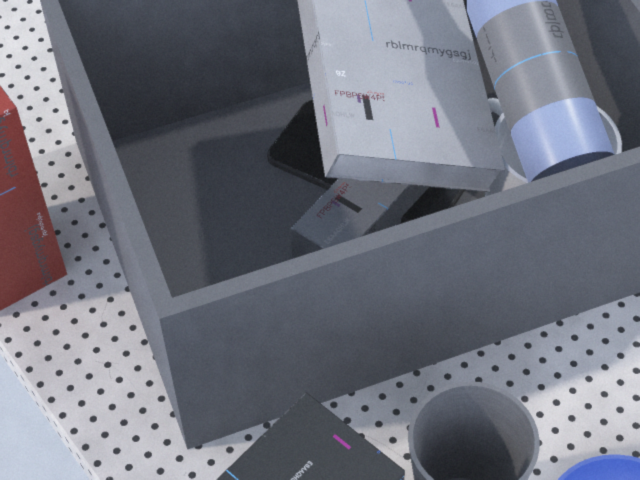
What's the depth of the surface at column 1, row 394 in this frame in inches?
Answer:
70.4 inches
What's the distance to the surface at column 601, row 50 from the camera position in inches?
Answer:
40.0 inches
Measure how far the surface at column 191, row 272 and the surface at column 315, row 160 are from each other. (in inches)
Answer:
5.5 inches
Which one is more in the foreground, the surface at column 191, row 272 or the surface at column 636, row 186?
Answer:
the surface at column 636, row 186
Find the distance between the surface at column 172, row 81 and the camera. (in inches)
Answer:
42.1 inches
